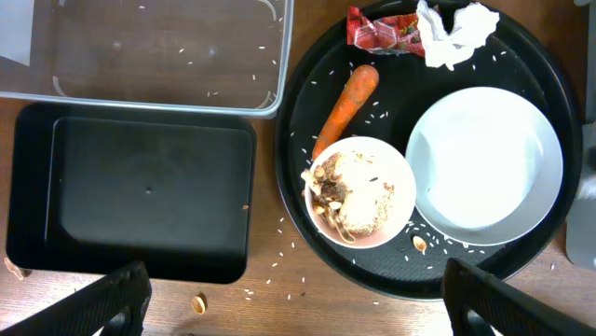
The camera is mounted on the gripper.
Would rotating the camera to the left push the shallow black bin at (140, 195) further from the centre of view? No.
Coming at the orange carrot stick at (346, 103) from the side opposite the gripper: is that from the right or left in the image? Right.
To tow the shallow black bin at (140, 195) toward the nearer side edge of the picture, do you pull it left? Yes.
